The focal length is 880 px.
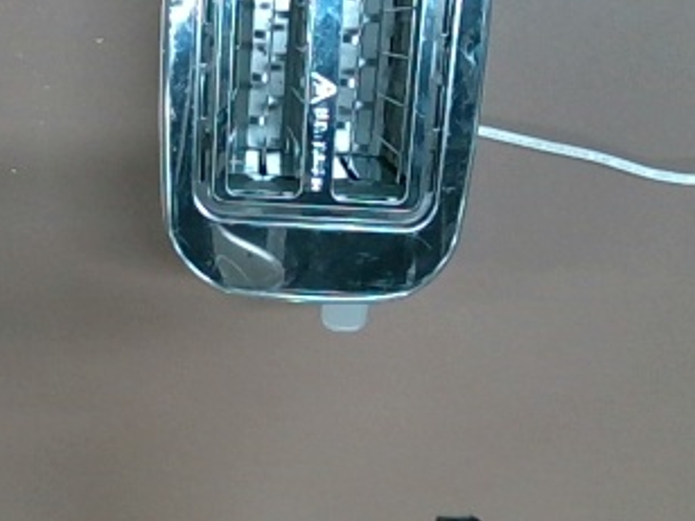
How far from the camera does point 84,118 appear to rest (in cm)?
58.3

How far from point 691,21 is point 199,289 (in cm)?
38.2

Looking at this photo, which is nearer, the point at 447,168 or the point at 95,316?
the point at 447,168

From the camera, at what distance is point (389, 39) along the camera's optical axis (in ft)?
1.489

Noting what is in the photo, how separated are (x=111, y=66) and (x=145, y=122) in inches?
1.76

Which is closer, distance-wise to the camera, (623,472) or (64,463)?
(64,463)

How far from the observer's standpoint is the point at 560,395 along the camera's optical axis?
671 mm

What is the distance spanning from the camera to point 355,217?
435 millimetres

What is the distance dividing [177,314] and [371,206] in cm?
24.4

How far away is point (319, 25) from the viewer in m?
0.405

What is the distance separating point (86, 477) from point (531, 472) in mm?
336

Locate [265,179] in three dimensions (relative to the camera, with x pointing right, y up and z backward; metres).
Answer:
(-0.042, 0.041, -0.431)

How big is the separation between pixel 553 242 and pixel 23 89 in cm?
38.6

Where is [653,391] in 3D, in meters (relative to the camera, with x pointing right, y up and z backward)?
(0.221, -0.095, -0.677)

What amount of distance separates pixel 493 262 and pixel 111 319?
27.7cm

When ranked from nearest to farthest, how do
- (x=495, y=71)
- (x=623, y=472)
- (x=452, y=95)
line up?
(x=452, y=95)
(x=495, y=71)
(x=623, y=472)

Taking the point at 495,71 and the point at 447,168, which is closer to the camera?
the point at 447,168

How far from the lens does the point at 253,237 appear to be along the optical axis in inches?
16.98

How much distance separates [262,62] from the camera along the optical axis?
46.8 cm

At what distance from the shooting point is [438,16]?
1.361 ft

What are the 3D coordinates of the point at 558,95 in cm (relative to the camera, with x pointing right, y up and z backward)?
(14.2, 11.3, -61.2)

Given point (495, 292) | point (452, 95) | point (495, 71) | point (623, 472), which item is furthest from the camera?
point (623, 472)

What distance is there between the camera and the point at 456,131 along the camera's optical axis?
432 millimetres
